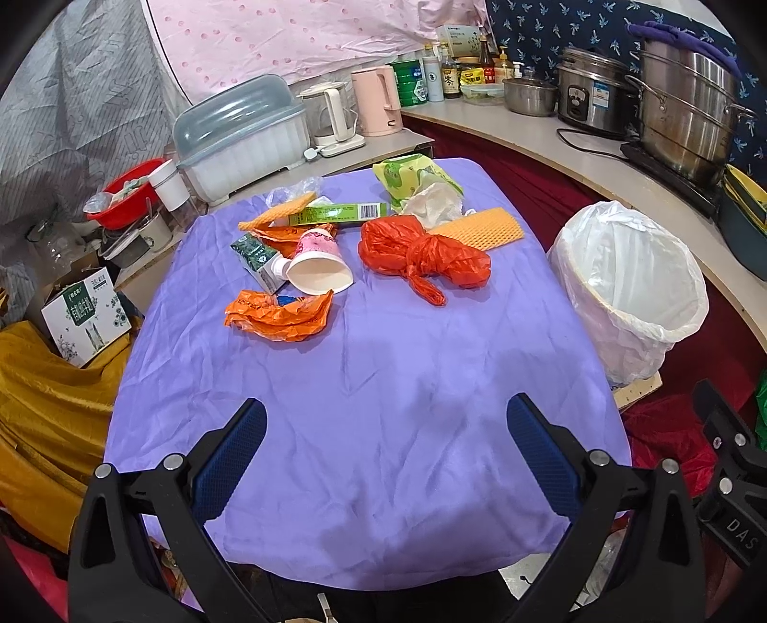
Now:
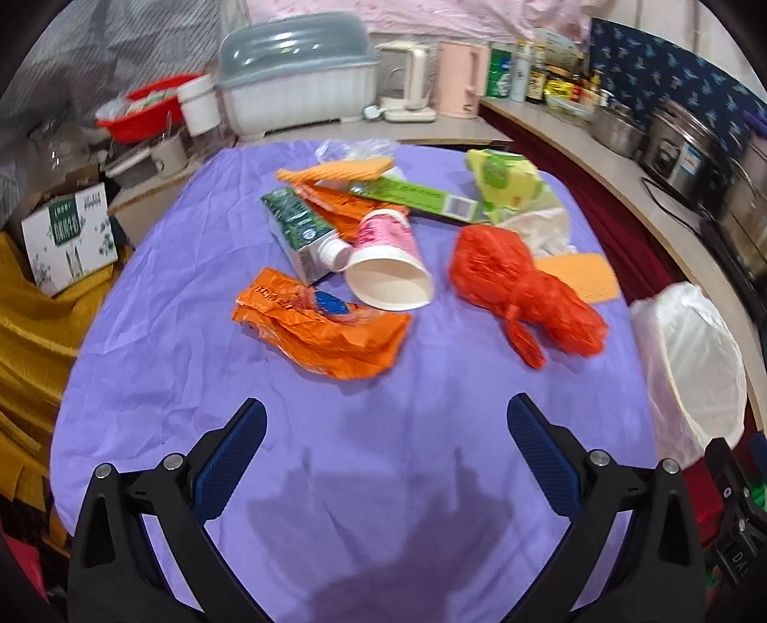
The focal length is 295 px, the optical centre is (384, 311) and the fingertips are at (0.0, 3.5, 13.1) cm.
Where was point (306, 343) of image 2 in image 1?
[270, 324]
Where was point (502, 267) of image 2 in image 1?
[396, 241]
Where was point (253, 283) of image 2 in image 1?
[235, 300]
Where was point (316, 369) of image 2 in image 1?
[277, 338]
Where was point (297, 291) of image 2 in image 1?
[266, 299]
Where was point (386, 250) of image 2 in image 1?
[308, 254]
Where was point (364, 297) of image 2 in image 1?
[308, 291]
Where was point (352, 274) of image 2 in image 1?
[295, 278]
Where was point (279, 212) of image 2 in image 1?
[243, 251]
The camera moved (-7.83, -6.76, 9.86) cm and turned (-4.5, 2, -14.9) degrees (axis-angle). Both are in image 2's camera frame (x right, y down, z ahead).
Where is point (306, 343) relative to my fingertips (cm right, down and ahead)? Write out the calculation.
Same point in image 1: (270, 324)
Lens distortion: small
Without the rotation = (270, 324) rotated by (4.5, -2, 14.9) degrees = (261, 269)
Parallax in y = 269 - 343 = -74 px
Pixels from centre = 269 - 311 = -42 px
Depth = (focal length · move down - pixels from centre · move ahead) / parallax = (295 · (-6.76) - (-42) · 9.86) / (-74) = (-1994.2 - (-414.12)) / (-74) = -1580.08 / (-74) = 21.4 cm
Right of the camera ≈ -5.8 cm
Down from the camera ≈ 2.4 cm
From the fingertips = (right, down, depth) - fingertips = (-5.8, 2.4, 21.4) - (0.0, 3.5, 13.1) = (-5.8, -1.1, 8.3) cm
If I closed now, would that point be between the fingertips? no
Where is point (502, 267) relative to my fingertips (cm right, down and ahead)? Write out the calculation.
Same point in image 1: (396, 241)
Lens distortion: too large to triangulate
Estimated depth ≈ 24.6 cm
Right of the camera ≈ 10.5 cm
Down from the camera ≈ -3.9 cm
From the fingertips = (right, down, depth) - fingertips = (10.5, -3.9, 24.6) - (0.0, 3.5, 13.1) = (10.5, -7.4, 11.5) cm
If I closed now, would that point be between the fingertips? no
